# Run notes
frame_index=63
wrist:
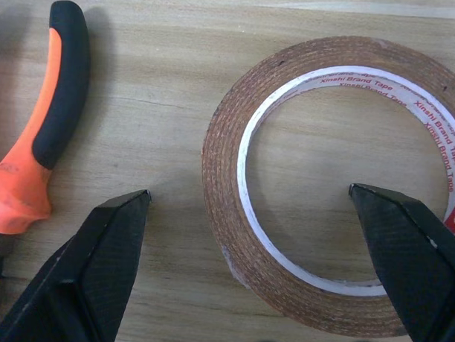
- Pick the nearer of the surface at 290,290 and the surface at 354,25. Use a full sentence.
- Between the surface at 354,25 and the surface at 290,290, the nearer to the camera turns out to be the surface at 290,290.
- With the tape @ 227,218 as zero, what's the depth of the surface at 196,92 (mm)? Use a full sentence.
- The range offset of the surface at 196,92 beyond the tape @ 227,218 is 21 millimetres.
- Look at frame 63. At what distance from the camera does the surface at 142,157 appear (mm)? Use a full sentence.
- The z-distance from the camera to the surface at 142,157 is 114 millimetres.
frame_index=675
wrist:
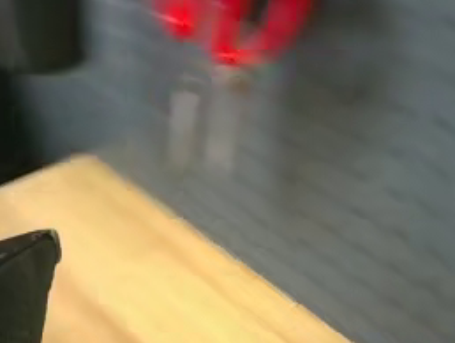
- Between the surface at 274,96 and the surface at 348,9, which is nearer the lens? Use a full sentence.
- From the camera's viewpoint, the closer of the surface at 348,9 and the surface at 274,96 is the surface at 348,9.
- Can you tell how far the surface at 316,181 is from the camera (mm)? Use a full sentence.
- Relative to the camera, the surface at 316,181 sits at a depth of 406 millimetres.
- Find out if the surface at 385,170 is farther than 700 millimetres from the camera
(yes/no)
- no
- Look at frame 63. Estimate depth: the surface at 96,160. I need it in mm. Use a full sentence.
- The depth at the surface at 96,160 is 113 millimetres.
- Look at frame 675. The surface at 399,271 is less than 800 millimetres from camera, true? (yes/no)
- yes
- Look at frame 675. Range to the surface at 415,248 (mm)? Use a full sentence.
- The z-distance from the camera to the surface at 415,248 is 362 millimetres.
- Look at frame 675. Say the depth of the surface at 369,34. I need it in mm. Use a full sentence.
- The camera sees the surface at 369,34 at a depth of 328 millimetres.
